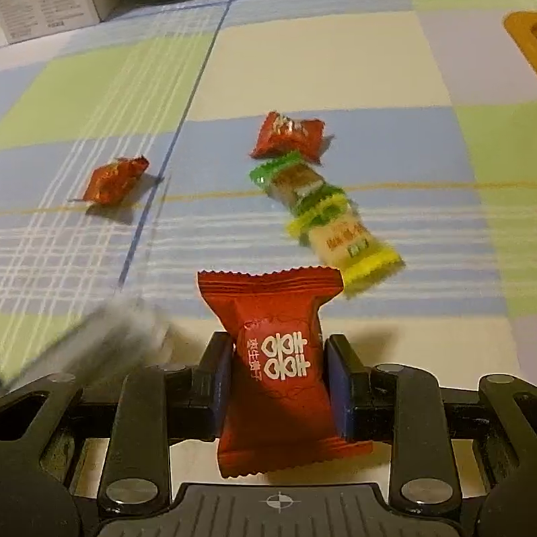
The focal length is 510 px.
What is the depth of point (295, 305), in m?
0.138
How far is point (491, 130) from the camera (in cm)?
26.0
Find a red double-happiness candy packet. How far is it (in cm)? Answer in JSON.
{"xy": [278, 423], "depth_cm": 12.4}
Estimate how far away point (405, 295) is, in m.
0.199
